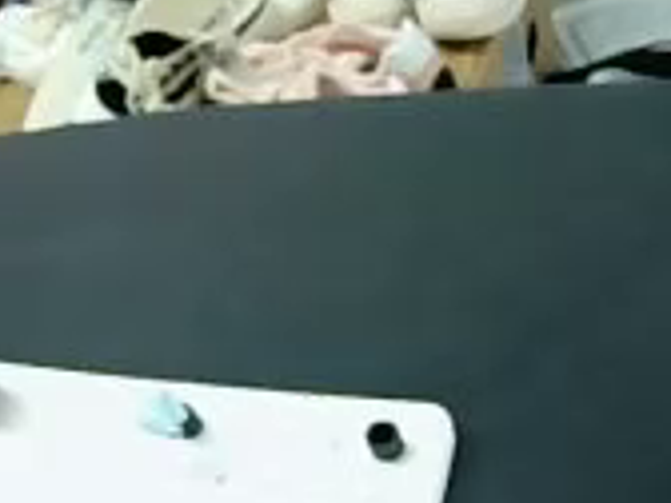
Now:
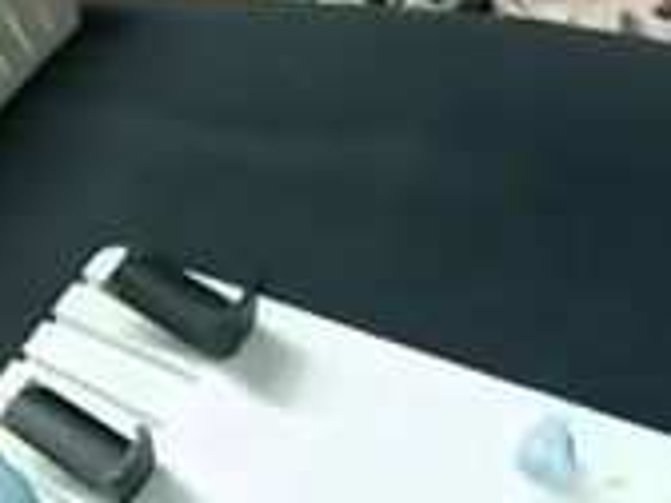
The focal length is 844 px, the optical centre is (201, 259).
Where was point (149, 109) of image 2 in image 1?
out of view
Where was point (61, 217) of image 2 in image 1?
out of view
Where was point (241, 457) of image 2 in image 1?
out of view
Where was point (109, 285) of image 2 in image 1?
out of view
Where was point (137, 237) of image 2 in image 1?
out of view
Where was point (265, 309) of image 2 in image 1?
out of view
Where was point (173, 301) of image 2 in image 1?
out of view
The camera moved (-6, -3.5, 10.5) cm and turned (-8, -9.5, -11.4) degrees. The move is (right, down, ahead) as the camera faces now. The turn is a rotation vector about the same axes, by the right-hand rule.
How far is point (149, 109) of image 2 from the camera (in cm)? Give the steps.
Same point in image 1: out of view, so can't triangulate
Estimated depth ≈ 41.7 cm
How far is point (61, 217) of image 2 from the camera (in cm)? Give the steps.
Same point in image 1: out of view, so can't triangulate
Estimated depth ≈ 38.8 cm
